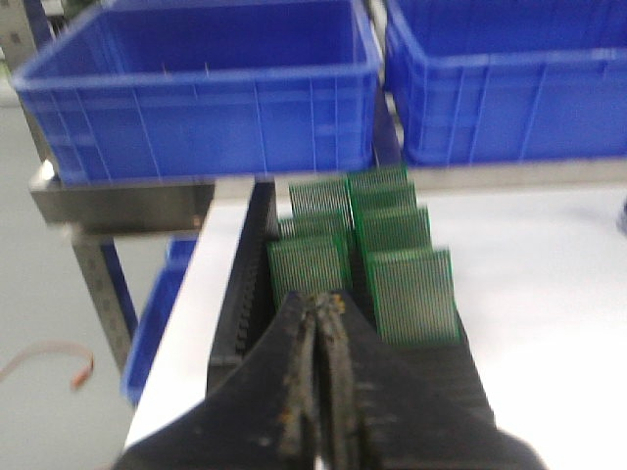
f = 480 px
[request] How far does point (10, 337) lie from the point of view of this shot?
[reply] ~1.533 meters
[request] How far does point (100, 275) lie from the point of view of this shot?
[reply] ~0.833 meters
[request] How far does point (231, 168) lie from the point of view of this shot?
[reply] ~0.625 meters
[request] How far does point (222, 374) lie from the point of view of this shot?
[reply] ~0.279 meters
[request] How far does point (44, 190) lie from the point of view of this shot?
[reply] ~0.629 meters
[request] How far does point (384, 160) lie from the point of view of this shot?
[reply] ~0.642 meters
